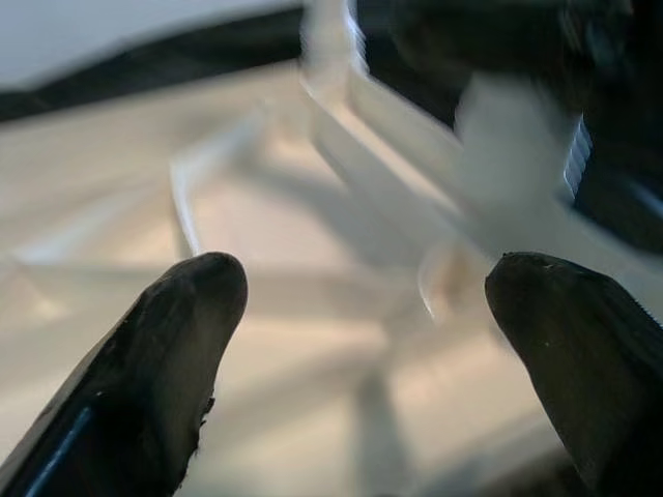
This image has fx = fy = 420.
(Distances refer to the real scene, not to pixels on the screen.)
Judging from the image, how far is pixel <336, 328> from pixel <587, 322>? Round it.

About 11 centimeters apart.

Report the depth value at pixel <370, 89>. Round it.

Approximately 32 centimeters.

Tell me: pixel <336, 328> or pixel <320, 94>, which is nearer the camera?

Pixel <336, 328> is nearer the lens.

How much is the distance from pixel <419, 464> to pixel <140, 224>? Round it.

About 18 centimeters, straight-line.

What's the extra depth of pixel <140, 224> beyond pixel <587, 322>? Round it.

By about 16 centimeters.

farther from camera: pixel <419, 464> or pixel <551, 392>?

That's pixel <419, 464>.

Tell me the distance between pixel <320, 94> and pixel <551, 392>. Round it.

31 centimeters

